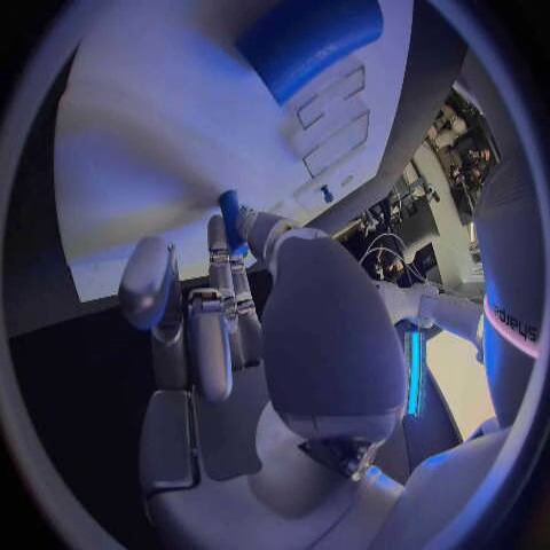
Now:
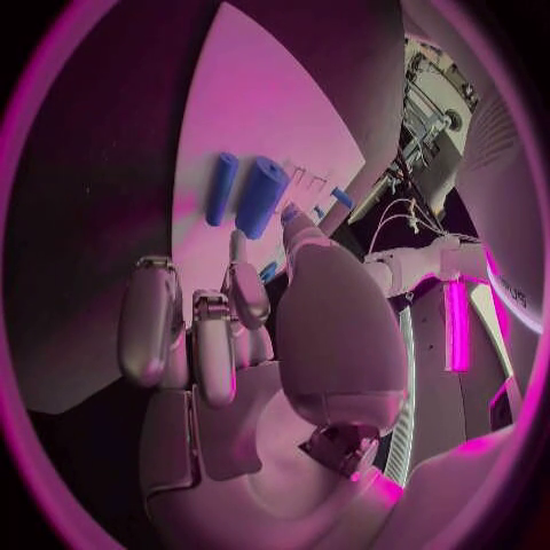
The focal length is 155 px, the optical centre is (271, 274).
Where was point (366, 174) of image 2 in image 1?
[364, 193]
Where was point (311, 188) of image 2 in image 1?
[352, 130]
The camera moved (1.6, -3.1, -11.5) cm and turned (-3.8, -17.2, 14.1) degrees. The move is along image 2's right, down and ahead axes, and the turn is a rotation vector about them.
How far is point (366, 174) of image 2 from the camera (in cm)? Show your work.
Match in image 1: (364, 193)
Lens distortion: too large to triangulate
Depth by eye ≈ 38.6 cm
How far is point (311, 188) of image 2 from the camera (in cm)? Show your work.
Match in image 1: (352, 130)
Lens distortion: too large to triangulate
Depth by eye ≈ 18.6 cm
